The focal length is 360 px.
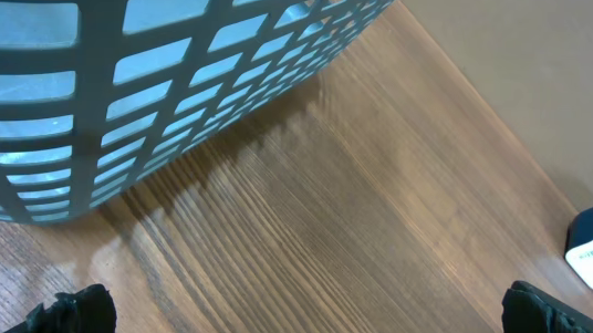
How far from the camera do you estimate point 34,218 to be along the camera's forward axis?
0.693 ft

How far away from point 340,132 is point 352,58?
0.138 meters

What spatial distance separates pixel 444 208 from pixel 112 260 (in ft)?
1.220

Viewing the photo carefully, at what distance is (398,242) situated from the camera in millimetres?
385

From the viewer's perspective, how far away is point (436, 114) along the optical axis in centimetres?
53.9

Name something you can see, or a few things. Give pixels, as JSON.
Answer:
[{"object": "basket", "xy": [194, 53]}]

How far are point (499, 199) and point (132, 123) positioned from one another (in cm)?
52.4

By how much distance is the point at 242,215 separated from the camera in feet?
1.035

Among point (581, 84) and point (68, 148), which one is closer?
point (68, 148)

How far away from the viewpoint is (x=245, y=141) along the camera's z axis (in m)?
0.351

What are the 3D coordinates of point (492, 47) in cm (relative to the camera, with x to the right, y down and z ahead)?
(33.6, -20.4, 59.6)

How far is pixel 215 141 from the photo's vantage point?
1.103 feet

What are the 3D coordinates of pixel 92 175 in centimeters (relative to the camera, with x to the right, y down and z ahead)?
(-10.2, 0.5, 18.5)

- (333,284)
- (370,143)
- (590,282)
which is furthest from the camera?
(590,282)

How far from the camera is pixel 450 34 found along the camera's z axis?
2.064 feet

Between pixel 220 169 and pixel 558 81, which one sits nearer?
pixel 220 169

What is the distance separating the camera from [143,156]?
219 millimetres

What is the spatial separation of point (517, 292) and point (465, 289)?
0.364 m
